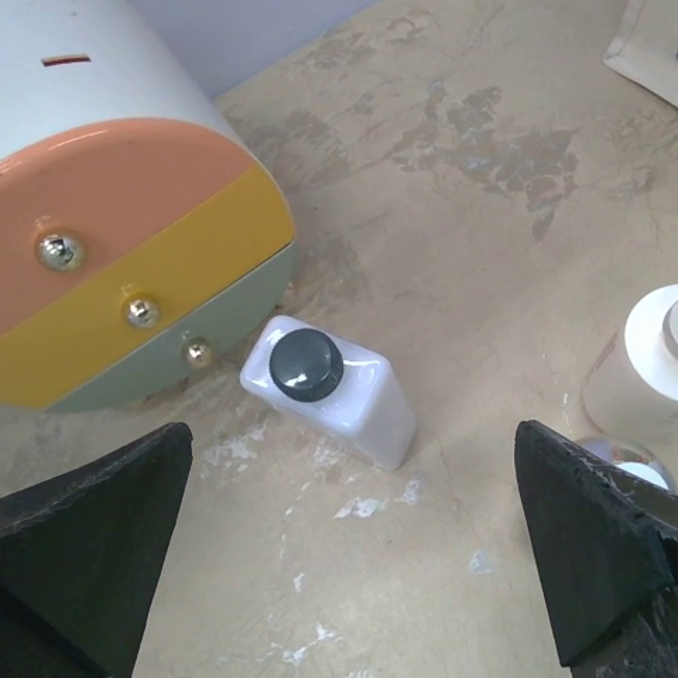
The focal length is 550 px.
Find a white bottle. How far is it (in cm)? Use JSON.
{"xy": [319, 377], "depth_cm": 26.5}
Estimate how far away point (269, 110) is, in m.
0.56
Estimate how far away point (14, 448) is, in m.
0.48
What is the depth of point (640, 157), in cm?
48.0
